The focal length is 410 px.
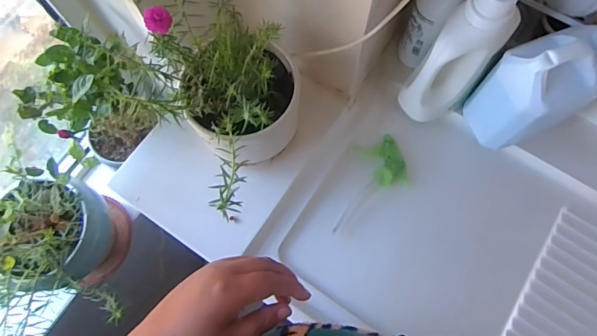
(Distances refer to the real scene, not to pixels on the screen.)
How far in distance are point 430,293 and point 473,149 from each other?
0.251 meters

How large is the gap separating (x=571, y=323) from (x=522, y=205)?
184 millimetres

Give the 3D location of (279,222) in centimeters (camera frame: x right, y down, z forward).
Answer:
(-3.1, 8.6, 66.0)

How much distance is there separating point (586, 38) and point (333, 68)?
36.0 centimetres

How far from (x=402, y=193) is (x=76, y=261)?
1.761ft

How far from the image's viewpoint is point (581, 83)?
540 millimetres

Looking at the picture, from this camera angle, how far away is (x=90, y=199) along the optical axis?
0.690m

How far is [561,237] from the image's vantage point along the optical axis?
67.3cm

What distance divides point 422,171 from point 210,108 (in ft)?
1.215

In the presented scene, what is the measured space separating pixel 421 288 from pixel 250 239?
0.897 feet

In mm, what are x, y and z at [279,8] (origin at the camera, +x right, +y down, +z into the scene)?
(-29, -234, 589)

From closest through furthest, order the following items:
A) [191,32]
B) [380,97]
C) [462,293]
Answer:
[191,32], [462,293], [380,97]

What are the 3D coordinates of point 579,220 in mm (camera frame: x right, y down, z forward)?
(459, 85, 681)

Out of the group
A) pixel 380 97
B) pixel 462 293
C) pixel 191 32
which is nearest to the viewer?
pixel 191 32

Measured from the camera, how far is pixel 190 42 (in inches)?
19.79

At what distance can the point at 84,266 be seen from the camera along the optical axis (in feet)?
2.220

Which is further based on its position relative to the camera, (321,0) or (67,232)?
(67,232)

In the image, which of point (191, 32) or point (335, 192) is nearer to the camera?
point (191, 32)

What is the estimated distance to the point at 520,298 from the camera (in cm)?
64.0

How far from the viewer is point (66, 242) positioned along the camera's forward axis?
66.3 centimetres

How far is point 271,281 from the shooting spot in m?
0.372

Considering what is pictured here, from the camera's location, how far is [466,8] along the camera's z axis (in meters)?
0.522

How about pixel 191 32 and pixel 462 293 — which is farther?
pixel 462 293
